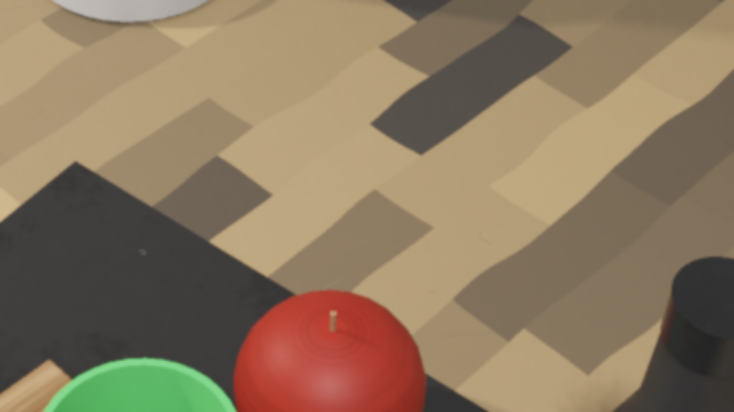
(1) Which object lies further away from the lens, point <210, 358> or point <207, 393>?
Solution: Point <210, 358>
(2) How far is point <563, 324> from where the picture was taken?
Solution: Approx. 75.8 cm
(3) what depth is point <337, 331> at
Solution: Approx. 65.5 cm
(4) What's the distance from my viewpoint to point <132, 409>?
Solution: Approx. 63.6 cm
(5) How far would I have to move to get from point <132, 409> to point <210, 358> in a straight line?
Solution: Approx. 10.1 cm
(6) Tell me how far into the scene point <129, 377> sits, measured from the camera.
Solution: Approx. 62.5 cm
